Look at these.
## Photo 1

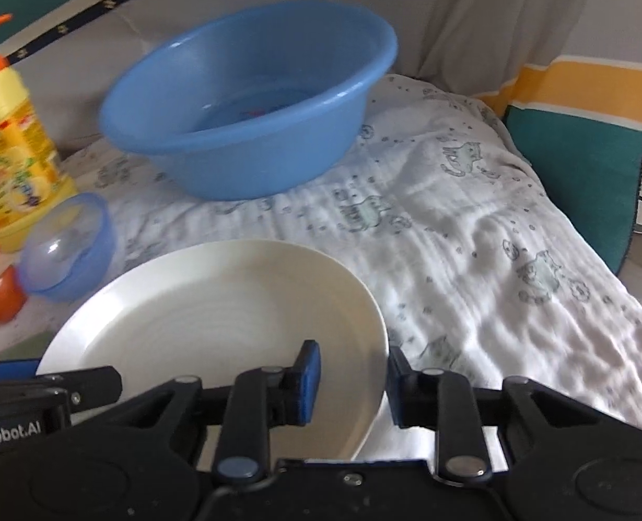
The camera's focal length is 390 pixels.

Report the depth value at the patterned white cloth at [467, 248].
24.0 cm.
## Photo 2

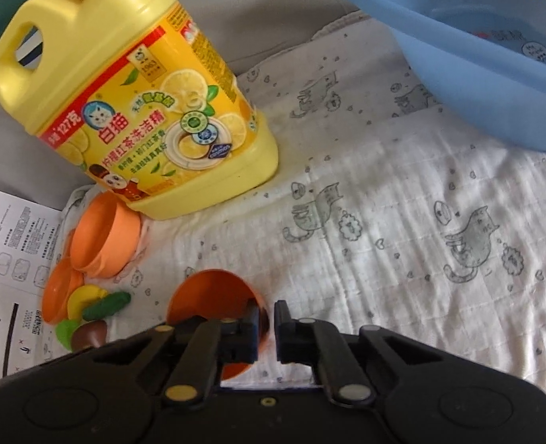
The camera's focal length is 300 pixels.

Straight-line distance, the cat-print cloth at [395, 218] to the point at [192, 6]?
28.1 cm.
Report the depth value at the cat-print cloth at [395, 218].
17.2 cm.
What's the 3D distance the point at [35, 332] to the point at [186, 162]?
42.4 cm.
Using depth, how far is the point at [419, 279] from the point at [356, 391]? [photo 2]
11.6 cm.
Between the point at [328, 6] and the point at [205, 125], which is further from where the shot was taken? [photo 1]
The point at [205, 125].
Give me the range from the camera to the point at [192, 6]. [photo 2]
24.0 cm.
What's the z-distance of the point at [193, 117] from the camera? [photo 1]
41.3 cm.
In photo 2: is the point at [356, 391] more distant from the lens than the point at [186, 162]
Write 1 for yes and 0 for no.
0
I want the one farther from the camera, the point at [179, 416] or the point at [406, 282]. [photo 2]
The point at [406, 282].
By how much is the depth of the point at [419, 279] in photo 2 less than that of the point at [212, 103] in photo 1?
27.5 cm.
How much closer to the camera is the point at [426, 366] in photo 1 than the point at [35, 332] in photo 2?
15.1 cm.
